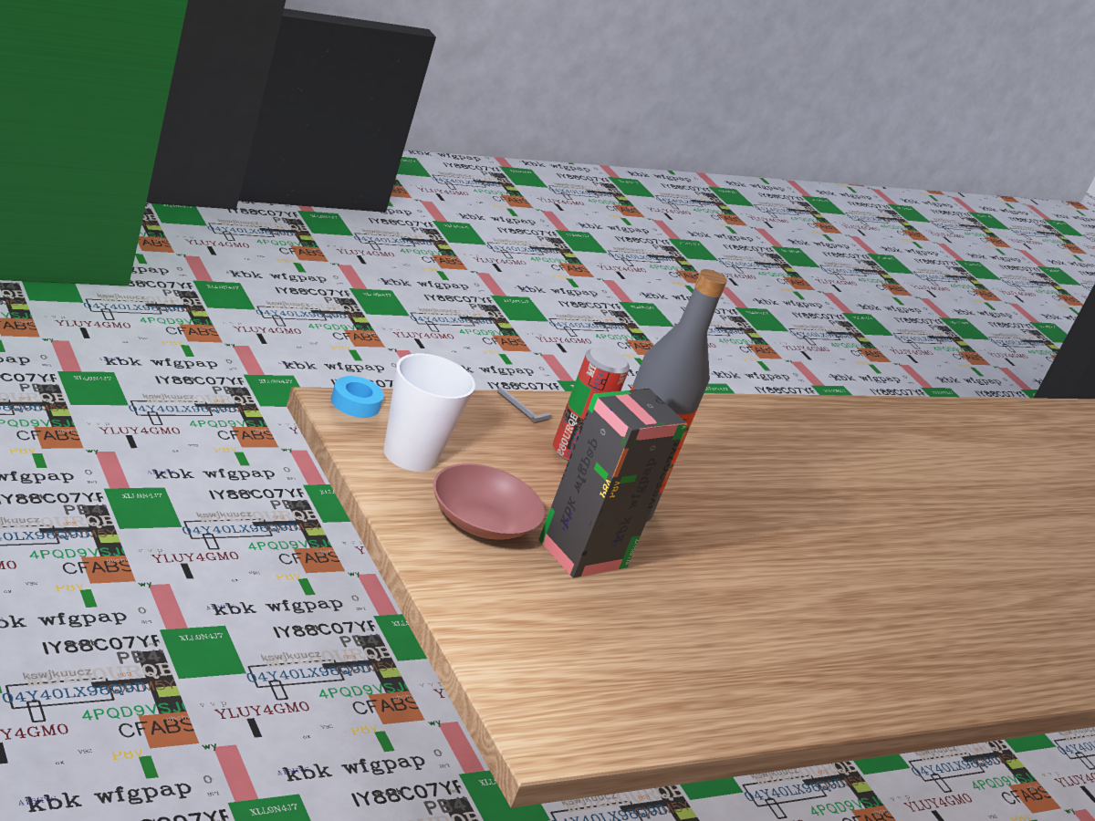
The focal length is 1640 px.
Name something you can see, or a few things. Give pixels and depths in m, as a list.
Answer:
- hex key (523, 408): 1.978 m
- cup (422, 411): 1.750 m

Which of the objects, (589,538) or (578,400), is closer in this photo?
(589,538)

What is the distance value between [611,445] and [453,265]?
2.705 m

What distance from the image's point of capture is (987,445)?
2.309 meters

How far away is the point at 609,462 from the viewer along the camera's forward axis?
165.9 centimetres

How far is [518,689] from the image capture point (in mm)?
1540

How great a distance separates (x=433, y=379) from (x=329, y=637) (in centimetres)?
118.1

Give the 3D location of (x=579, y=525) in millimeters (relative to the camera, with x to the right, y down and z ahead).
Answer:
(34, 120, 1704)

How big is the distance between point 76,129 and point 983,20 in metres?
3.485

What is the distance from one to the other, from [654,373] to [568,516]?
18.2cm

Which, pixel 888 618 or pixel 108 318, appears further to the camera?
pixel 108 318

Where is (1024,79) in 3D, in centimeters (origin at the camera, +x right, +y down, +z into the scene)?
(174.4, -121.0, 600.3)

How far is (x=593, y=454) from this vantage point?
66.03 inches

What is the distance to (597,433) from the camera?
167.0 centimetres

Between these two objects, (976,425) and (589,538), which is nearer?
(589,538)

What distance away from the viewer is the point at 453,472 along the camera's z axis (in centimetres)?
177.6

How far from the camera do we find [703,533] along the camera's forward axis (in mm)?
1877

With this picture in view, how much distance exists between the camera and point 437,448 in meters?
1.790
